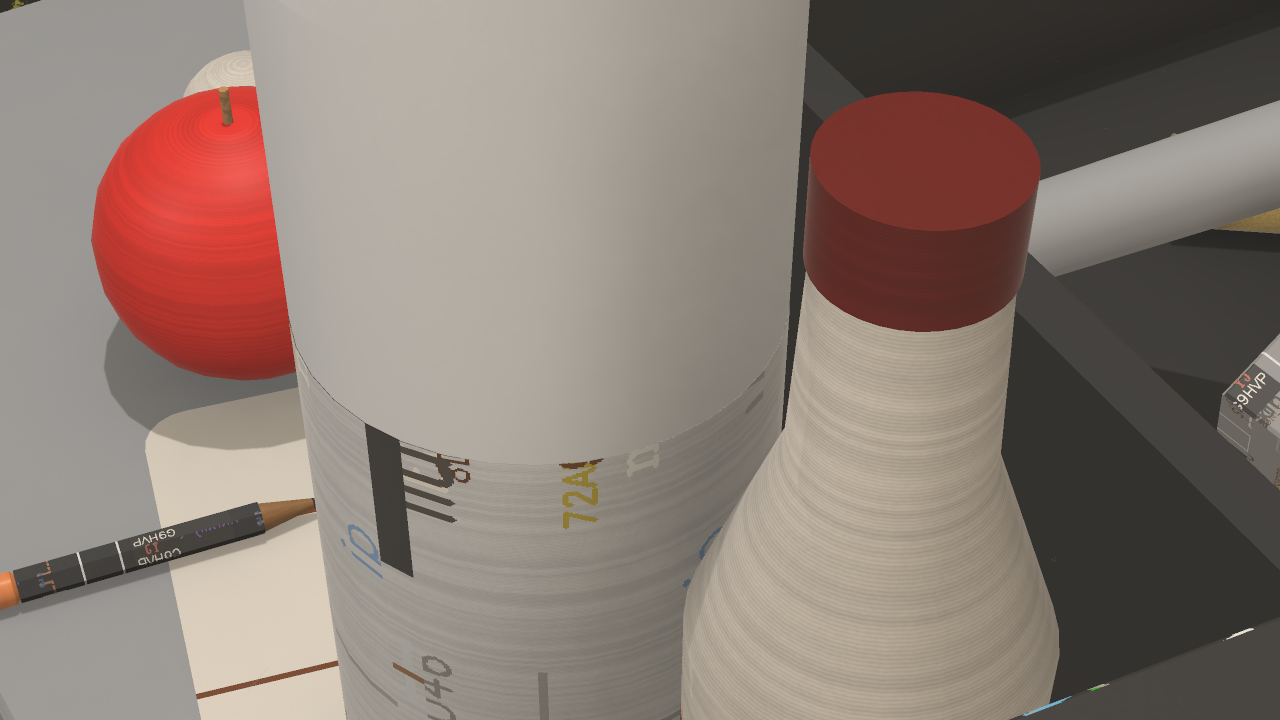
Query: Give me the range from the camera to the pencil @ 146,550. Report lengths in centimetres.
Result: 52.9 centimeters.
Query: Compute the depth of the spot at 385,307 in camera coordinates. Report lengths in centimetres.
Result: 32.9 centimeters.
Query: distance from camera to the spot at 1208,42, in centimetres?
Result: 70.2 centimeters.
